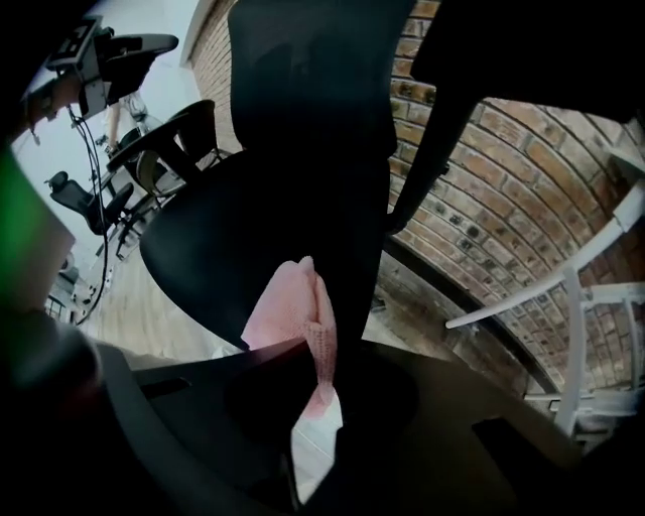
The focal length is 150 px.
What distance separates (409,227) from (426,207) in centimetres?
10.9

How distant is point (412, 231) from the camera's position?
0.513 m

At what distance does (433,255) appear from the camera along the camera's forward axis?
0.492 meters

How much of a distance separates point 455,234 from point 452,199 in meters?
0.114

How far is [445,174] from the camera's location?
0.319 metres

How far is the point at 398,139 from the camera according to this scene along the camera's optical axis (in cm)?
34.9

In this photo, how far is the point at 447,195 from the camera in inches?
13.63

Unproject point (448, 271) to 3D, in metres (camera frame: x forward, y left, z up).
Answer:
(0.469, -0.462, -0.050)

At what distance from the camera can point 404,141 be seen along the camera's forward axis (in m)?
0.341

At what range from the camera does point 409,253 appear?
0.576 meters

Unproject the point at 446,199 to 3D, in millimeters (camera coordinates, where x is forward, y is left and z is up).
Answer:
(354, -357, 172)

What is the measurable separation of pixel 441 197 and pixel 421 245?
20.1cm

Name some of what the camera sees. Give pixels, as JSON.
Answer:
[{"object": "folded cloth", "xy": [291, 313]}]

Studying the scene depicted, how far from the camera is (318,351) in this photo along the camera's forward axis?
85mm
